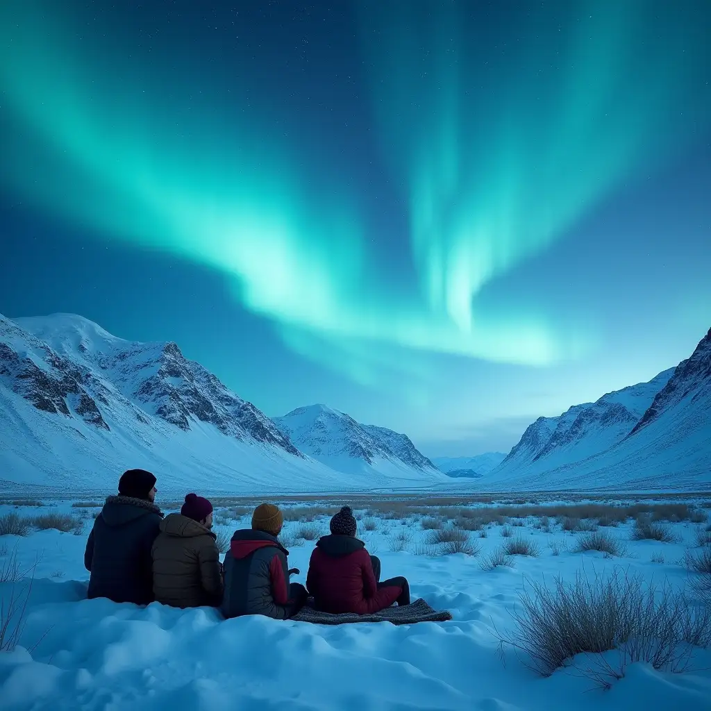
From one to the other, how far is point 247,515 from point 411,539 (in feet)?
30.4

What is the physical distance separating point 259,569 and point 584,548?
323 inches

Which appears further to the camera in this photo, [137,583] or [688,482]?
[688,482]

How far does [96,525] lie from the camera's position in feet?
14.2

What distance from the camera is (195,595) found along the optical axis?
14.5 ft

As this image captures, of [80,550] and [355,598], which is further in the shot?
[80,550]

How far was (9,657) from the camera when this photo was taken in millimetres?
2922

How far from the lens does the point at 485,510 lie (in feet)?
67.4

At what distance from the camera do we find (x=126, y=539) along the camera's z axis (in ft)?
14.0

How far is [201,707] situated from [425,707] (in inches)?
54.7

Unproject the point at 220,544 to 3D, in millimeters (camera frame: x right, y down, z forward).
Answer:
(-2918, 4073, 9250)

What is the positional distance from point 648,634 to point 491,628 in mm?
1602

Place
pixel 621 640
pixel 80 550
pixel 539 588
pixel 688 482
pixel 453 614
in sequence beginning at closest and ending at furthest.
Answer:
1. pixel 621 640
2. pixel 453 614
3. pixel 539 588
4. pixel 80 550
5. pixel 688 482

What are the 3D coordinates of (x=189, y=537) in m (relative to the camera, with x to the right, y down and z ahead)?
(-1.62, 1.77, 4.18)

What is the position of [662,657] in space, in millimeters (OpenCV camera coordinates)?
(2115, 2082, 2947)

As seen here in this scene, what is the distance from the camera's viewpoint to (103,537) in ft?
14.1

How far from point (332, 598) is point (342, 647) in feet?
3.41

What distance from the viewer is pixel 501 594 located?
5.77 metres

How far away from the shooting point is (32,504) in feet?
77.9

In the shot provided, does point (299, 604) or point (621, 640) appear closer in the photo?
point (621, 640)

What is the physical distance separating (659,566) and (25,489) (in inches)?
2485

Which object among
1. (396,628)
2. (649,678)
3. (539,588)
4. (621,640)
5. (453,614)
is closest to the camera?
(649,678)

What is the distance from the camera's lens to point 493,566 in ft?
25.5
